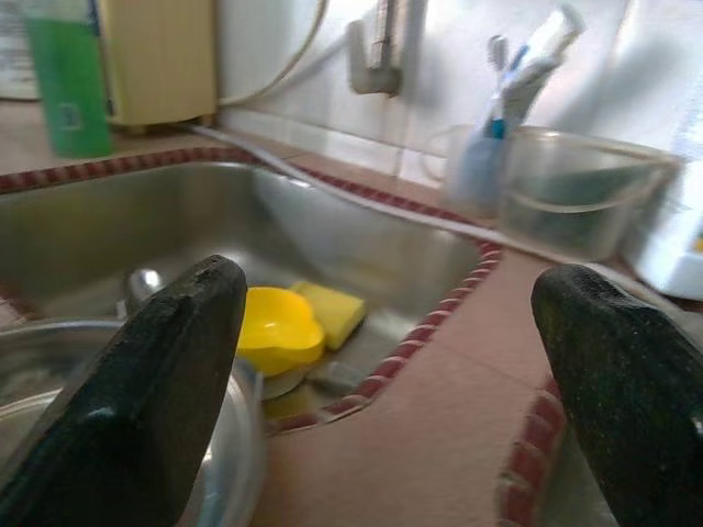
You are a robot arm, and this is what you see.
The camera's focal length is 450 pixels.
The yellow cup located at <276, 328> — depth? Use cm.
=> 42.9
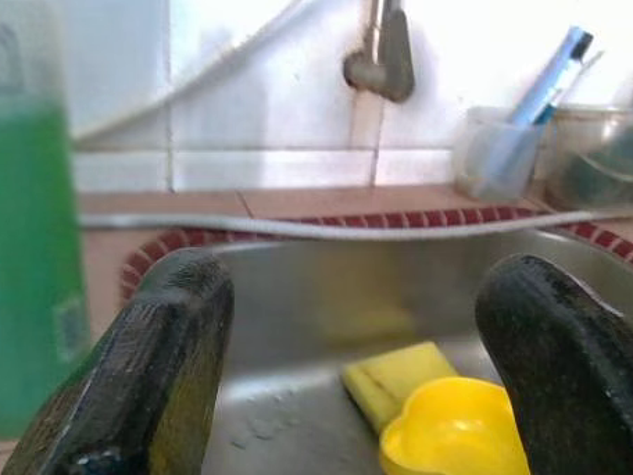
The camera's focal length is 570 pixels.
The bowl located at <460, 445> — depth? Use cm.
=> 40.1
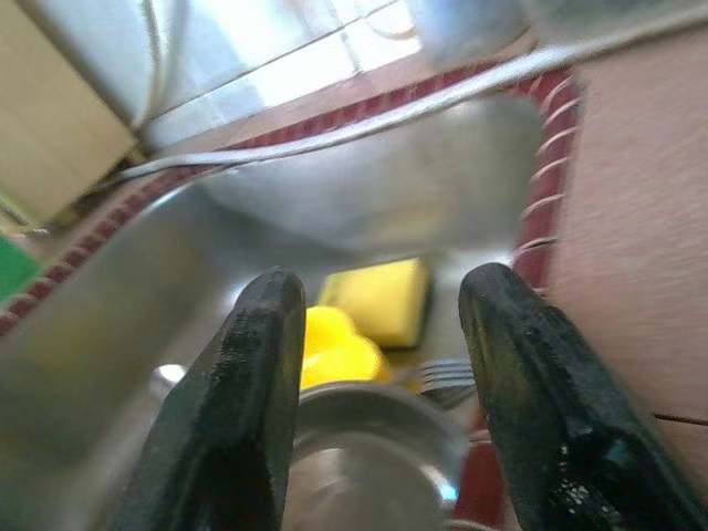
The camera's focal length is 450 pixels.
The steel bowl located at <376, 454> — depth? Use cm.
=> 24.4
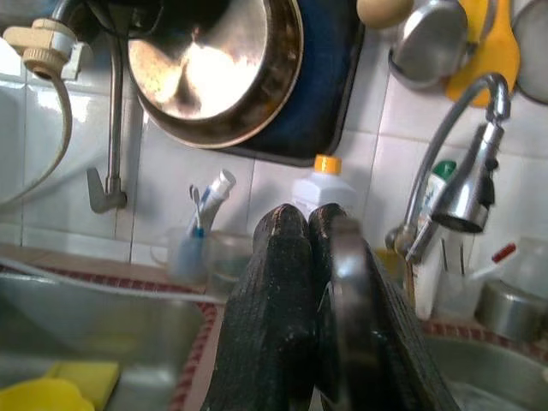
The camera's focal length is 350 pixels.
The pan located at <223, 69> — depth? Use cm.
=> 45.6
